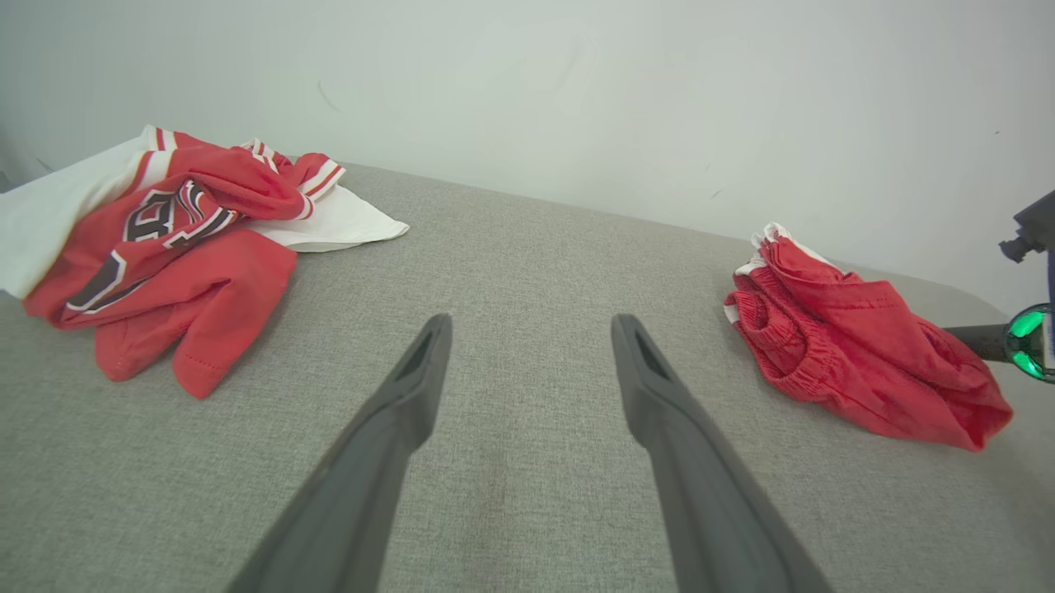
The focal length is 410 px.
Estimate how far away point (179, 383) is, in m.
0.19
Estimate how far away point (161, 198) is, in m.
0.21
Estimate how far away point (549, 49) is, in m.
0.49
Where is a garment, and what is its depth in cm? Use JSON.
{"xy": [851, 355], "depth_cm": 24.2}
